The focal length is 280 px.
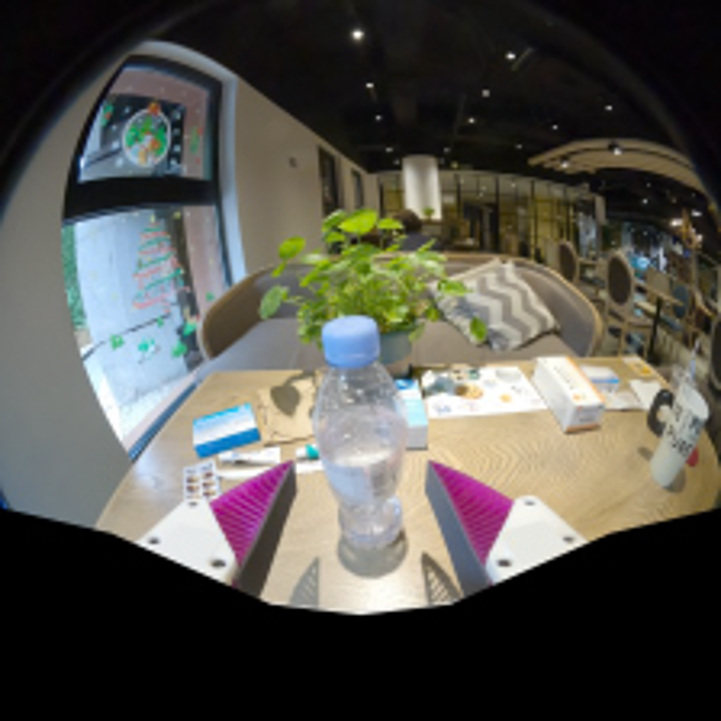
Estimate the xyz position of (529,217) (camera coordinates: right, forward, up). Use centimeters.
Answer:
(381.2, 494.3, 323.1)

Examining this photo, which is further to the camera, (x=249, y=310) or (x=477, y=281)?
(x=249, y=310)

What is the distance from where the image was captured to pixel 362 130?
3.713 metres

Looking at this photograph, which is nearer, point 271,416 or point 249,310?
point 271,416

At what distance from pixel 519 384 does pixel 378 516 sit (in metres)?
0.386

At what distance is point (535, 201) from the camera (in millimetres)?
4729

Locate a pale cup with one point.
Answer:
(671, 458)

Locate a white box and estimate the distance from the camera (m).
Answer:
[568,391], 0.340 m

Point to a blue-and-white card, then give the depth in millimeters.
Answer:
[226, 429], 364 millimeters

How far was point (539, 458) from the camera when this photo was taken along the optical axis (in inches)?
11.82

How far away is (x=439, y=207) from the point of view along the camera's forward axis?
4356 millimetres

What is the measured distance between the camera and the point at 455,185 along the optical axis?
198.51 inches

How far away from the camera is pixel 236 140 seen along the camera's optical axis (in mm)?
1214

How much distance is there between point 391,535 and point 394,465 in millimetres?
109

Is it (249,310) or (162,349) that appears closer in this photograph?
(162,349)

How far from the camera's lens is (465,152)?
434.8 cm

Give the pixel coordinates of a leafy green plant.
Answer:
(374, 271)

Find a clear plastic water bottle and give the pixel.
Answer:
(362, 445)

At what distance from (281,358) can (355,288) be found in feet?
2.300

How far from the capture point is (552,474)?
27.1 cm

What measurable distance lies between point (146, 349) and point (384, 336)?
111.2 centimetres

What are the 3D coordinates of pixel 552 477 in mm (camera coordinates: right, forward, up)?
(237, 266, -149)

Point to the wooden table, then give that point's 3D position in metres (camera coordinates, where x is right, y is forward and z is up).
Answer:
(548, 484), at (0.227, 0.259, -0.153)
